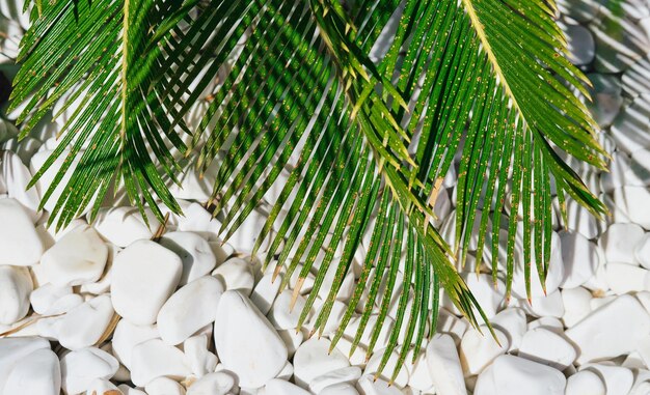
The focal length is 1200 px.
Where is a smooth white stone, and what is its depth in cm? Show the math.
Pixel: (247, 341)
Edge pixels: (224, 292), (267, 381)
Apparent span = sqrt((267 - 224)^2 + (381 - 292)^2) = 99 px
True span ≈ 7.0 cm
Distance = focal length * true span / apparent span = 1200 * 7.0 / 99 = 84.8 cm
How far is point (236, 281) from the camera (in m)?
0.89
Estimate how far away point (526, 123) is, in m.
0.75
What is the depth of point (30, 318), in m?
0.89
